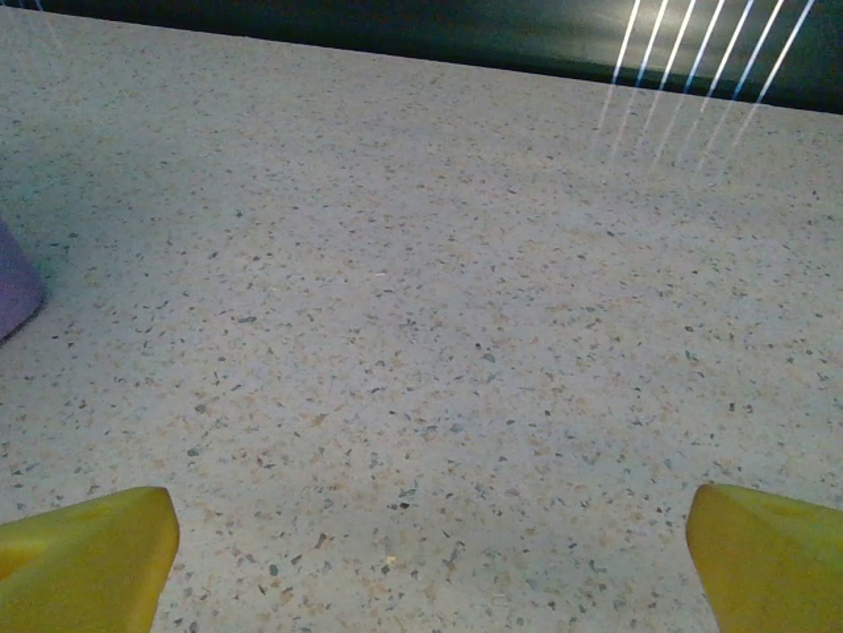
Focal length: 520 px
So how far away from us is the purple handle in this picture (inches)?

About 7.9 inches.

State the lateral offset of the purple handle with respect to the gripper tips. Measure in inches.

Roughly 6.3 inches to the left.

